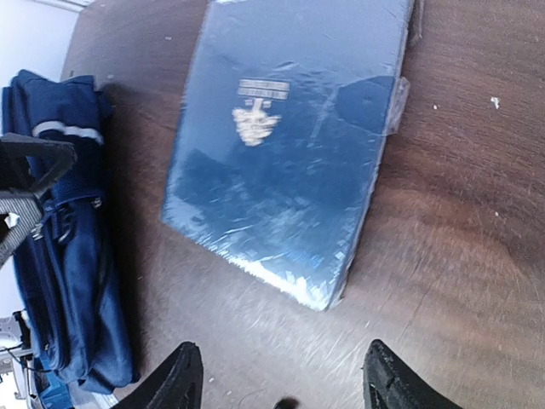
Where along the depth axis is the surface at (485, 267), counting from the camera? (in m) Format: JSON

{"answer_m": 0.113}

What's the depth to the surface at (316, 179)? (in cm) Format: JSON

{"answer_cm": 13.9}

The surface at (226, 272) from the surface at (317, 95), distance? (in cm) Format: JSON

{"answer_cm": 13.6}

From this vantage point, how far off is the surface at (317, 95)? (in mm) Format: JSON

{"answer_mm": 136}

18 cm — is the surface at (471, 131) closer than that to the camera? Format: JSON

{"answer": true}

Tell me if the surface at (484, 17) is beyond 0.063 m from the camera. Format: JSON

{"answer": true}

